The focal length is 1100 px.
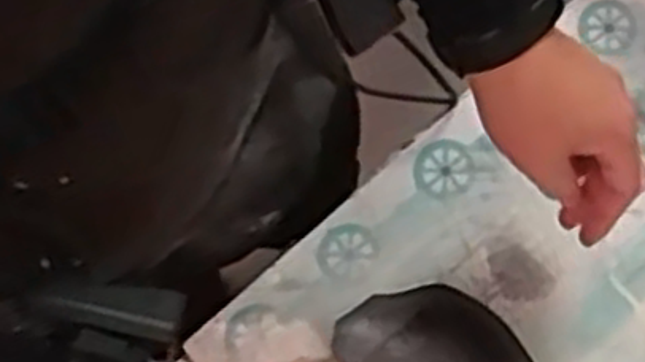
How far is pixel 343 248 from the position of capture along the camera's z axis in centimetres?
72.1

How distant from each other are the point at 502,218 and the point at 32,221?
0.332 m

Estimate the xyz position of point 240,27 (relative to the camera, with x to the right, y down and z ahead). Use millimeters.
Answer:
(-39, -74, 548)

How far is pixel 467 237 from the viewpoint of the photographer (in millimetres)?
718

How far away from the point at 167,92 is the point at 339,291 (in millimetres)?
246

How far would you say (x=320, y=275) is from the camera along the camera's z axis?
2.354ft

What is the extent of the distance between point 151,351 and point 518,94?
21.7 cm

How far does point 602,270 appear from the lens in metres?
0.704

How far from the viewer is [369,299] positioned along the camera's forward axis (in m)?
0.709

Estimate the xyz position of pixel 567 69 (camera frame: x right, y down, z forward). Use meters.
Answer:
(0.125, -0.057, 0.557)

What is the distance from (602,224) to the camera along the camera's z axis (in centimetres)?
62.2

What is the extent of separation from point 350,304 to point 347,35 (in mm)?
224

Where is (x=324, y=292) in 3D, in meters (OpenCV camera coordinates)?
(0.002, 0.073, 0.714)

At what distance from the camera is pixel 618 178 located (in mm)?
595

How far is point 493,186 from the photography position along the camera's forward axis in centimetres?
72.4

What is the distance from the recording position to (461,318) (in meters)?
0.687
